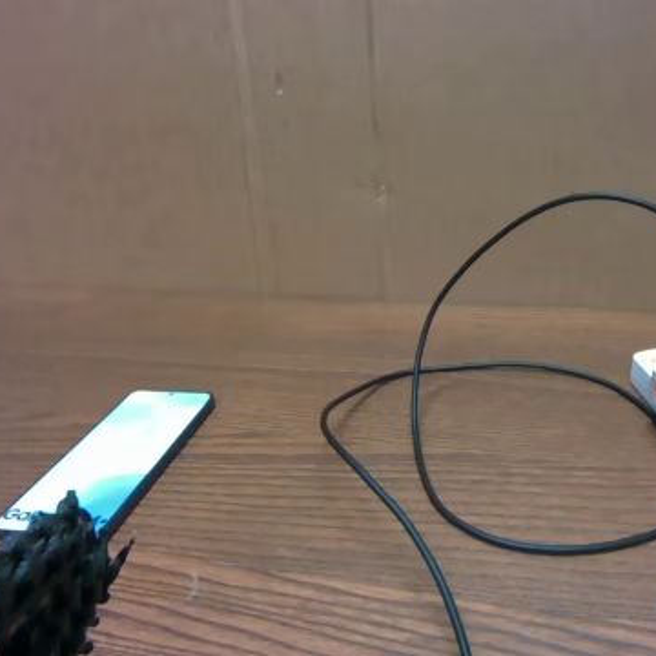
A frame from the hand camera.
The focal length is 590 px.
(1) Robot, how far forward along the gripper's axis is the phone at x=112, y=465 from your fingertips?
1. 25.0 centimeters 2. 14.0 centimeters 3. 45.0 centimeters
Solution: 1.
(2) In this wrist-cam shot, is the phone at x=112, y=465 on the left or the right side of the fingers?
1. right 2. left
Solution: 2.
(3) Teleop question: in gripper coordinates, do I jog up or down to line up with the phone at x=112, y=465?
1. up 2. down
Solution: 2.
